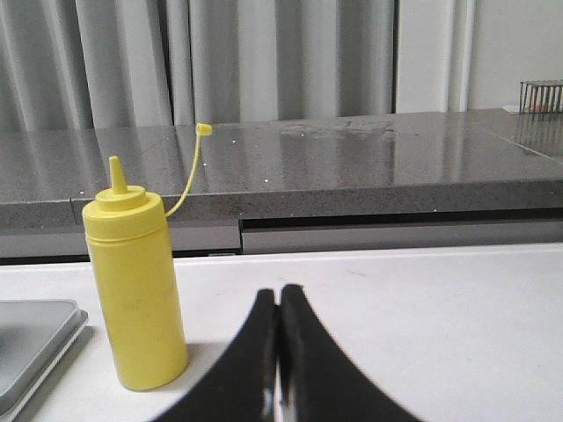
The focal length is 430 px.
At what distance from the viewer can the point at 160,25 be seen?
3.682ft

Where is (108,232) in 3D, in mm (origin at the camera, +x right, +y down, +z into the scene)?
(-128, 24, 328)

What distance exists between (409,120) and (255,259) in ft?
2.000

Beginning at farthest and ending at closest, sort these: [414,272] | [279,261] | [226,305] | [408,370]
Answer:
[279,261]
[414,272]
[226,305]
[408,370]

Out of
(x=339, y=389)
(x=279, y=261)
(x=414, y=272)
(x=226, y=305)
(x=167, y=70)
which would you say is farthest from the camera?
(x=167, y=70)

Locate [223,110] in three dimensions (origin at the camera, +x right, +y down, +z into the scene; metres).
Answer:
(-0.151, -0.249, 1.193)

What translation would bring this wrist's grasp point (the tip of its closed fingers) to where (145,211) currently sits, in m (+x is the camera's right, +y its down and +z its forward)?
(-0.107, -0.024, 0.223)

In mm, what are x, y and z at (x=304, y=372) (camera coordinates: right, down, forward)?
(4, 29, 74)

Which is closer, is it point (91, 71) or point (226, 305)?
point (226, 305)

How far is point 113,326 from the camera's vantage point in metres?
0.360

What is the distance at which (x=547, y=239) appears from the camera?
1.953 feet

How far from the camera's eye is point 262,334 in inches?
3.43

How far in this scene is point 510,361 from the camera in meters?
0.383

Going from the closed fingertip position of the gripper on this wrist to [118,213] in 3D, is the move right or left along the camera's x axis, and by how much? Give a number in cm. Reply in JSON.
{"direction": "left", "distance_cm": 12.5}

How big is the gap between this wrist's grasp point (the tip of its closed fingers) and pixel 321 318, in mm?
360

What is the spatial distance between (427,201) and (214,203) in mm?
282

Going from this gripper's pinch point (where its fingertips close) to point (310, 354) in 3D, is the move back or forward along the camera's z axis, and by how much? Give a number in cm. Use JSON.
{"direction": "back", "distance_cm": 3.7}

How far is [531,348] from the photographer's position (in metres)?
0.397

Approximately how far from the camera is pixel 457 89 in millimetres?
1113

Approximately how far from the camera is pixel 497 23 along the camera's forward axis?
106.0cm

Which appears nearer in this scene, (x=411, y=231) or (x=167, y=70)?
(x=411, y=231)

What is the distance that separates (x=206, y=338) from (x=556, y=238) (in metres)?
0.485

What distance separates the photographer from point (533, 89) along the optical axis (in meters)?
1.012

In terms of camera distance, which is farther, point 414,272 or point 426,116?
point 426,116

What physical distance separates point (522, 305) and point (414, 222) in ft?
0.591

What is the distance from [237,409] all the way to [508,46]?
1235mm

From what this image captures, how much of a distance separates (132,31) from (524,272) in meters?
1.016
